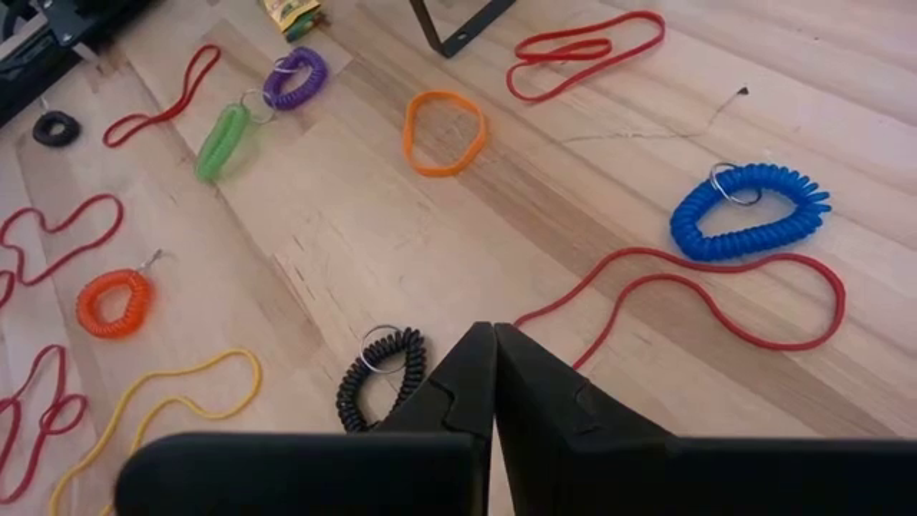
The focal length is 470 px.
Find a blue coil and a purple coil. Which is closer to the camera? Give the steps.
Blue coil: at (762, 177), depth ≈ 19.7 cm
Purple coil: at (304, 58), depth ≈ 34.7 cm
Comparison: 19.7 < 34.7
Closer: blue coil
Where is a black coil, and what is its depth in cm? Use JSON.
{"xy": [406, 341], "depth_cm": 22.1}
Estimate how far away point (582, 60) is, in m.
0.267
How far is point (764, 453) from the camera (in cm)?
3.4
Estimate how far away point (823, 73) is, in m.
0.218
